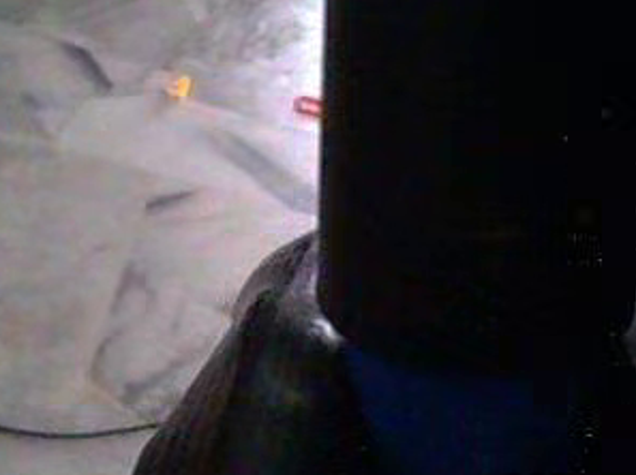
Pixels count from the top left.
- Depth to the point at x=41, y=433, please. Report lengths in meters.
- ~1.105 m
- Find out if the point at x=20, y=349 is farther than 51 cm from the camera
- yes
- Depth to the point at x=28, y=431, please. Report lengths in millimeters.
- ~1101 mm
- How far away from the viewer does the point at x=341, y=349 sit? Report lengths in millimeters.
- ~67 mm
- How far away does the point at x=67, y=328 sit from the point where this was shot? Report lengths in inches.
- ~49.5 in
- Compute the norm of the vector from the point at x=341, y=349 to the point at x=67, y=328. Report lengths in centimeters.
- ~124.9 cm
